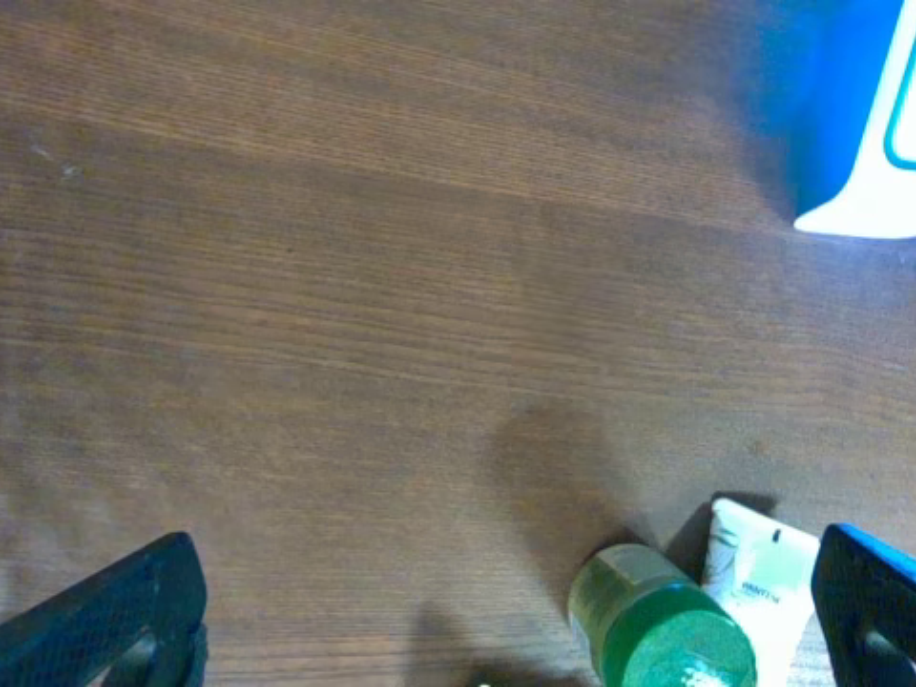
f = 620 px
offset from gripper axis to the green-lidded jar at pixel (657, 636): 64 mm right, 162 mm down.
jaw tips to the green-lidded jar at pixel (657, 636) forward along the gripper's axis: 116 mm.
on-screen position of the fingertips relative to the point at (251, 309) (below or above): Below.
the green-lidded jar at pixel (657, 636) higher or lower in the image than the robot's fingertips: Lower.
